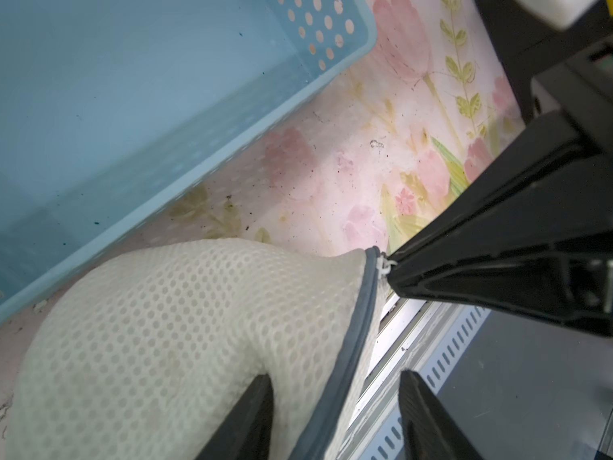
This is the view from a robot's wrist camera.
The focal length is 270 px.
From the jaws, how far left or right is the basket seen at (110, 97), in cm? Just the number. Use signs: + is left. 16.4
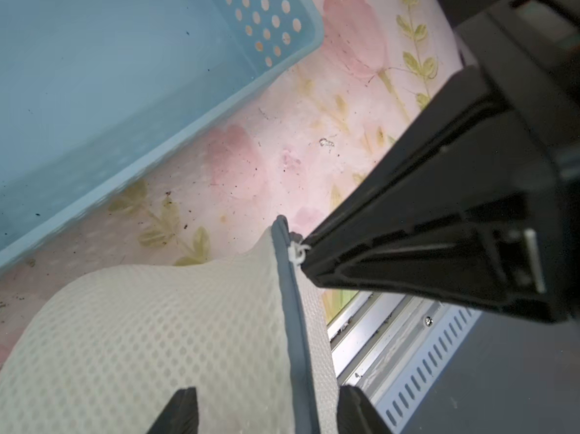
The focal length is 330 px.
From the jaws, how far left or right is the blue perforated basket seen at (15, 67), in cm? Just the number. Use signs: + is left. 17.8
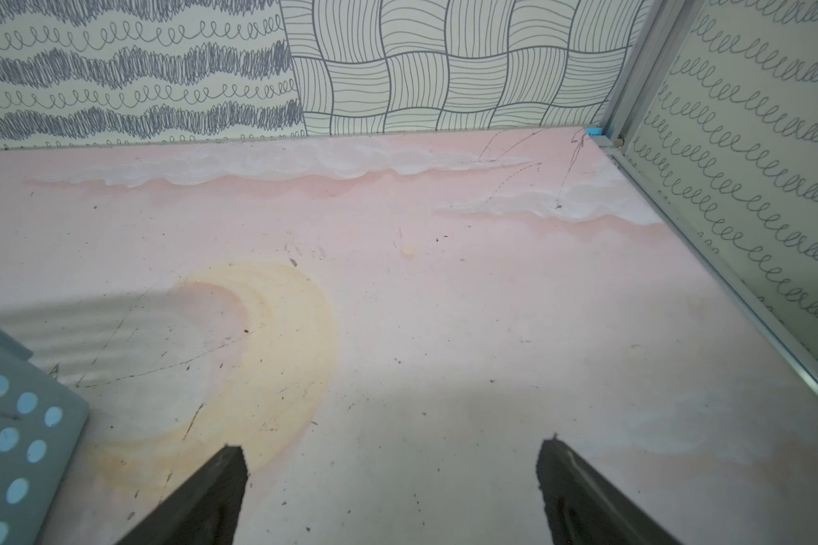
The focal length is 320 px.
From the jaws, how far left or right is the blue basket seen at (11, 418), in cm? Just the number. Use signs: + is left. 15.9
